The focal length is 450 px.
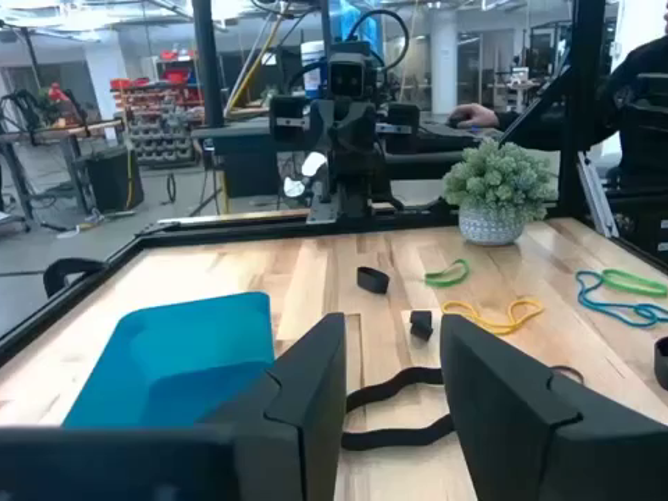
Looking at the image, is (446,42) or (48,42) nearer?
(446,42)

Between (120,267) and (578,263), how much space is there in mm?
500

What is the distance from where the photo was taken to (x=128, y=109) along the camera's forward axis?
361.9cm

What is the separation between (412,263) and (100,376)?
0.962 feet

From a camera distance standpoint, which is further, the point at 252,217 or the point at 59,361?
the point at 252,217

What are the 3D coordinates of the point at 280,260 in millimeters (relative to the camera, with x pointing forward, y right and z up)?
(502, -59, -12)

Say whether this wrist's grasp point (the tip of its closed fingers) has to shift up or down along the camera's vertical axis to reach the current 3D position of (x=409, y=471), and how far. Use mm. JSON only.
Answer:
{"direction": "down", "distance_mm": 104}

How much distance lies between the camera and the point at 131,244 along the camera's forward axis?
57.2 cm

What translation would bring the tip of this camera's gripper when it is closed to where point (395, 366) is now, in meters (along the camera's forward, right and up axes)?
(0.220, 0.031, -0.065)

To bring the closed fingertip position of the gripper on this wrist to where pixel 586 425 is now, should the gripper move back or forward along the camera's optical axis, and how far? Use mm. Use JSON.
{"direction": "back", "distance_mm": 52}

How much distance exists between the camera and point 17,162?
3.415 metres

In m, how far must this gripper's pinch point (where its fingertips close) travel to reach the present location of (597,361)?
0.269

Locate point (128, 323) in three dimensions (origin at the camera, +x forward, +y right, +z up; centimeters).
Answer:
(35.6, -16.0, -5.7)

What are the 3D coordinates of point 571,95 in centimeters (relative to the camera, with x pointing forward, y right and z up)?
(58.6, 31.6, 20.7)

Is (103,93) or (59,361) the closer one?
(59,361)

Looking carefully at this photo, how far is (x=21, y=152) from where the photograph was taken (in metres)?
3.499

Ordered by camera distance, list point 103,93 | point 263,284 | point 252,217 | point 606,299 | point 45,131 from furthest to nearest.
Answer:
point 103,93, point 45,131, point 252,217, point 263,284, point 606,299

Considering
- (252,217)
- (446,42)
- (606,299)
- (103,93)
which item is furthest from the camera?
(103,93)

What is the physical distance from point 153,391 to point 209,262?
20.6 centimetres

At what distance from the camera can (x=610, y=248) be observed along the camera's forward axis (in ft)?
1.468

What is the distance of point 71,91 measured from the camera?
3611mm

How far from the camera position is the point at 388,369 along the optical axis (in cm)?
32.6

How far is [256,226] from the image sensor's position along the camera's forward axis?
584 millimetres

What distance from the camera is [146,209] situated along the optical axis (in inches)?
125.17

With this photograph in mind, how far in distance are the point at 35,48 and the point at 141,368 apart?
4117 millimetres

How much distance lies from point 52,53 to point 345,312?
4103 millimetres

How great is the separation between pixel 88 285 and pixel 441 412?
400 mm
